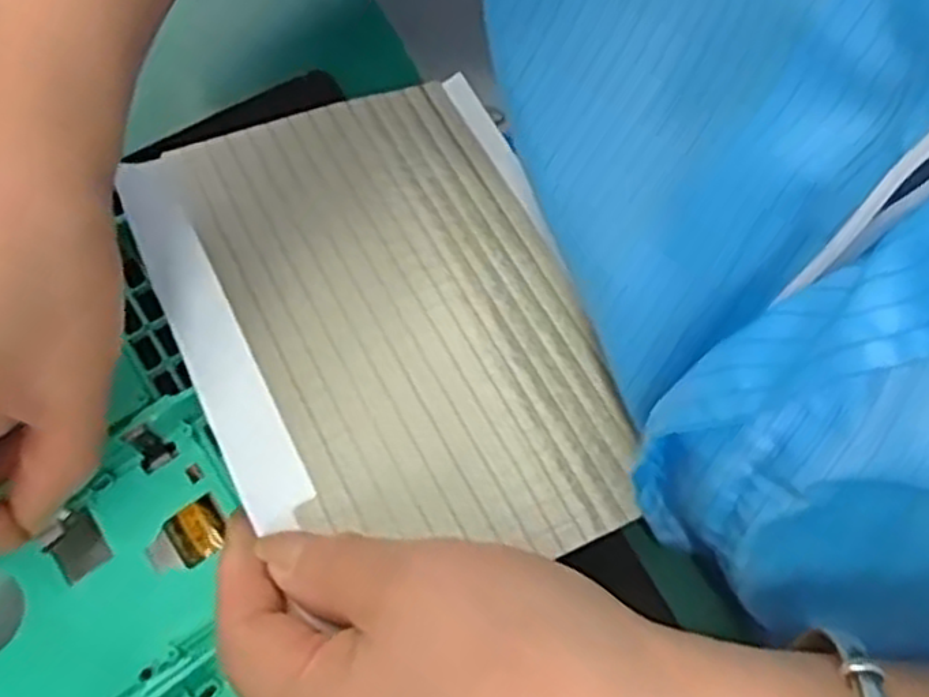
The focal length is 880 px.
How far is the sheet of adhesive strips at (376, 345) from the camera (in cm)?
30.5
